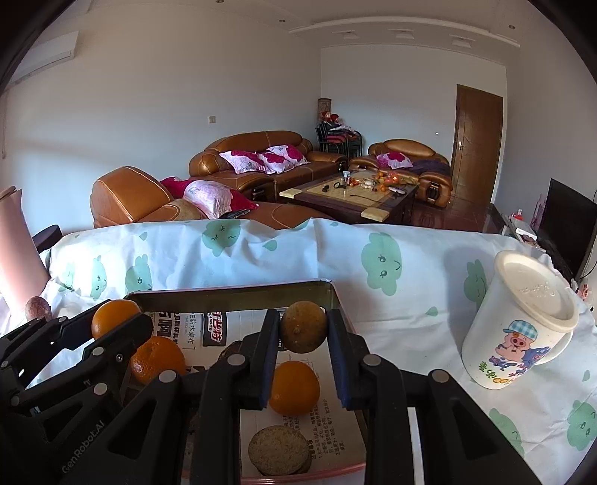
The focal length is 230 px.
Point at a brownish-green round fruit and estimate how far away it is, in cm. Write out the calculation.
Location: (303, 325)
Edge pixels: (303, 300), (303, 353)
Size in the image = 353 − 300 = 53 px
Actual size ≈ 2.7 cm
Depth = focal length × actual size / size in the image = 230 × 2.7 / 53 = 11.7 cm
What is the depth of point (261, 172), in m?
2.205
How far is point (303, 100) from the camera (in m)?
3.434
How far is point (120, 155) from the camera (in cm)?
156.0
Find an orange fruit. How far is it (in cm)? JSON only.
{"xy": [295, 386], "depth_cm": 12.7}
